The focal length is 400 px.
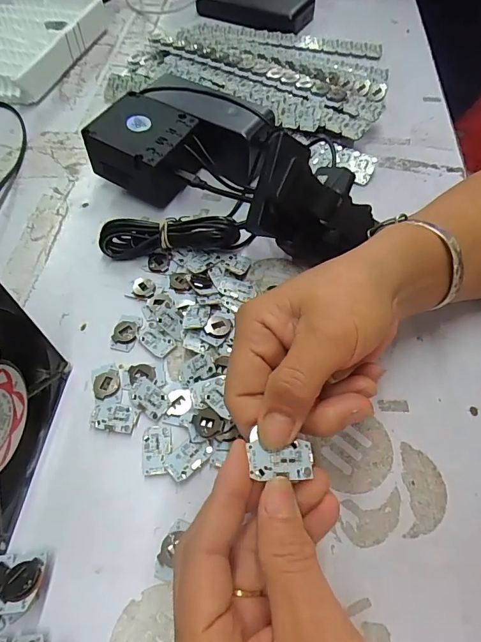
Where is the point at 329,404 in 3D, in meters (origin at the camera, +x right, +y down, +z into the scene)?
(0.042, 0.040, 0.192)

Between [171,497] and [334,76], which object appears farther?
[334,76]

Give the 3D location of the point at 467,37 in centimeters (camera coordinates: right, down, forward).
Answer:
(37.3, -46.7, 66.5)

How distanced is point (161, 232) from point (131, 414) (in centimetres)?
14.5

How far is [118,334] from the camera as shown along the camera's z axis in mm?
299

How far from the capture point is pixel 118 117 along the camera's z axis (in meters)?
0.349

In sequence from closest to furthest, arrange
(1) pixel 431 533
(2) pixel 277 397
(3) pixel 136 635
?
1. (2) pixel 277 397
2. (3) pixel 136 635
3. (1) pixel 431 533

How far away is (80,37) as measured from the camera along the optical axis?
51.9 cm

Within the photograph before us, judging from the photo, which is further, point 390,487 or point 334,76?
point 334,76

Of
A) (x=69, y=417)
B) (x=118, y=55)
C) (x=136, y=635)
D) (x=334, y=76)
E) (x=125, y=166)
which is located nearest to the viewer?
(x=136, y=635)

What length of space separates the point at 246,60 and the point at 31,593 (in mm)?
519

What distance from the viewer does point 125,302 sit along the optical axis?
0.319 metres

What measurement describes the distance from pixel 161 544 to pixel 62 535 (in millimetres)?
59

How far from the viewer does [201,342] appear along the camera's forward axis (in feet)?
0.935

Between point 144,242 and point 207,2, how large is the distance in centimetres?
46.0

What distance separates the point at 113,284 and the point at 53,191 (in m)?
0.137

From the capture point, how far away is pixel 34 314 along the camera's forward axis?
1.040 ft

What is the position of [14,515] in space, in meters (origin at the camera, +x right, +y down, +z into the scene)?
(-0.133, 0.115, 0.238)

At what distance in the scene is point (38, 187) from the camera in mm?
396

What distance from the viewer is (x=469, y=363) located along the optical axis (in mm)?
288

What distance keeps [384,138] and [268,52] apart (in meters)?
0.188

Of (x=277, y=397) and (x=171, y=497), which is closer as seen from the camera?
(x=277, y=397)

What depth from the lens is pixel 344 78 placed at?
45.0 cm
